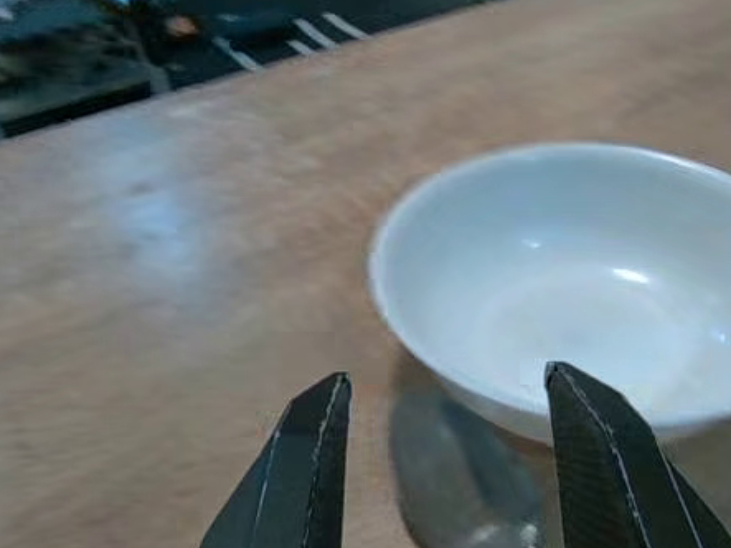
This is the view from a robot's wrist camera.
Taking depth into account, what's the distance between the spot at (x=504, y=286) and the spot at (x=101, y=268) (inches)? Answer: 7.8 in
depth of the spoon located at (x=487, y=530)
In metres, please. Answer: 0.190 m
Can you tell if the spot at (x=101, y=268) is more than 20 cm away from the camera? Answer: yes
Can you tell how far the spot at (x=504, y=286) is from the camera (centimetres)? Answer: 27.2 cm
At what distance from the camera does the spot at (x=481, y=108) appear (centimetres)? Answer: 43.1 cm
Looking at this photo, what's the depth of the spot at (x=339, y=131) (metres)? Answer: 0.427 m
